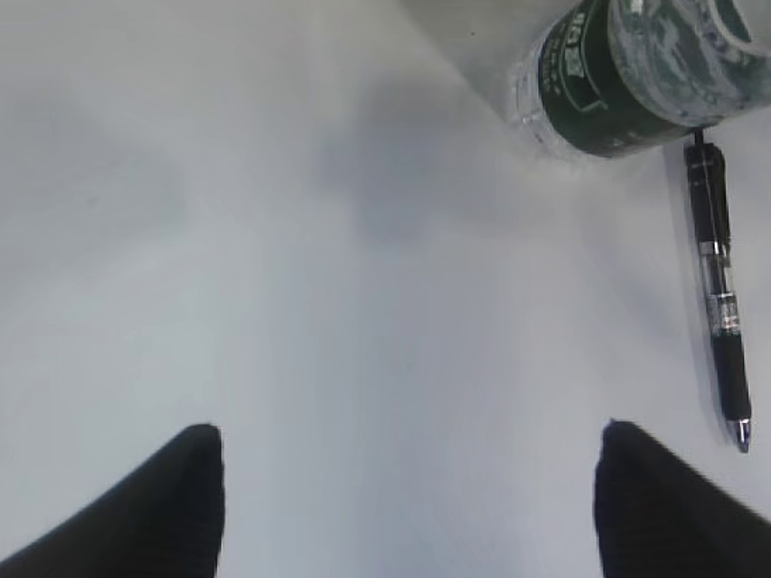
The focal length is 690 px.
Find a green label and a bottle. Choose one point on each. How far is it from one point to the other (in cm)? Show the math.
Green label: at (592, 109), depth ~ 22.8 cm
Bottle: at (661, 55), depth ~ 18.7 cm
Difference across the image ~ 0.8 cm
Depth difference = 22.8 - 18.7 = 4.1 cm
Total distance = sqrt(difference across the image**2 + depth difference**2) = sqrt(0.8**2 + 4.1**2) = 4.2 cm
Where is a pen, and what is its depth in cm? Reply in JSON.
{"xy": [705, 164], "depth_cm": 30.3}
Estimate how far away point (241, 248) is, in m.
0.271
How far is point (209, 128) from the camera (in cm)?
26.9
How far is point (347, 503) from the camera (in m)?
0.280
